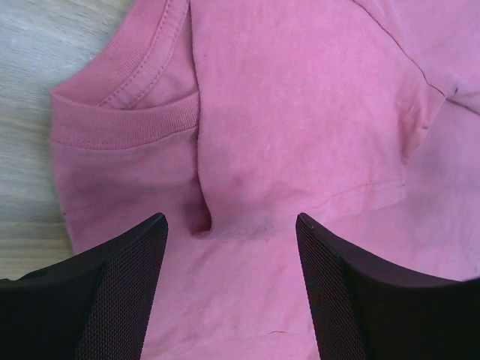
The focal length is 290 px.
the pink cloth near (230, 118) separation from fingertips - 0.06 m
